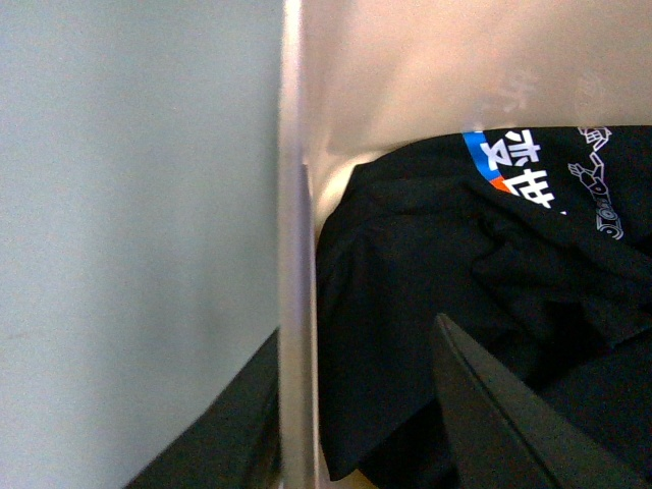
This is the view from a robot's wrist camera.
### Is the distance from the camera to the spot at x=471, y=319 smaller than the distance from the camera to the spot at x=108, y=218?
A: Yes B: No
A

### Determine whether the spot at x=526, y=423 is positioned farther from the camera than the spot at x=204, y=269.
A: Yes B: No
B

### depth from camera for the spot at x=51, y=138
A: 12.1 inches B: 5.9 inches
A

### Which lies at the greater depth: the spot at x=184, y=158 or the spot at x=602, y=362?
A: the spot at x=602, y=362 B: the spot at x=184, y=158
B

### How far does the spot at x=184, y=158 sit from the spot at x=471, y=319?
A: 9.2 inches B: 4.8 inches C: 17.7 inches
A

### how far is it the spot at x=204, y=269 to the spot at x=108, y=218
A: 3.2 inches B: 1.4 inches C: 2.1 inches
A

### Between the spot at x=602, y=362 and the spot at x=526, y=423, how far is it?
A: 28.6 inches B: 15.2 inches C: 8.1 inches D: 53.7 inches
C

